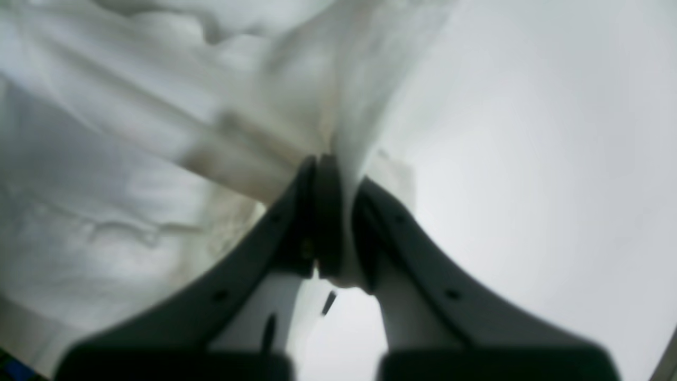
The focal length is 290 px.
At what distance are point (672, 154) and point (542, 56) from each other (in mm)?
156

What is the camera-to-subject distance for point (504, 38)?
0.659ft

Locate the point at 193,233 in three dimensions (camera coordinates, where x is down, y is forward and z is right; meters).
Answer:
(0.023, 0.159, -0.080)

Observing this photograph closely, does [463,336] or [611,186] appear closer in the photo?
[463,336]

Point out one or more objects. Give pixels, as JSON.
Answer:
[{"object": "white cloth", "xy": [158, 159]}]

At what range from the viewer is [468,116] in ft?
0.659

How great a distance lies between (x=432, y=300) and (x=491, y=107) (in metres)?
0.192

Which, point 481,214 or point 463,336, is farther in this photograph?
point 481,214

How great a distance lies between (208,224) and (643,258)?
0.351 metres

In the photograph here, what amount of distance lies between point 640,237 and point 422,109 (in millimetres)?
233

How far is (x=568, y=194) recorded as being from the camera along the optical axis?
0.225 meters

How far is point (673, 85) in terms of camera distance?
0.236 meters

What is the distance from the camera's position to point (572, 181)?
0.734 feet

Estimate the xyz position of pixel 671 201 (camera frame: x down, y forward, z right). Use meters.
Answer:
(0.009, 0.246, 0.289)

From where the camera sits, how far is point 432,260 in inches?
2.62

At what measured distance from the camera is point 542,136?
214 mm

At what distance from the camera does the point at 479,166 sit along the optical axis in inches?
8.19
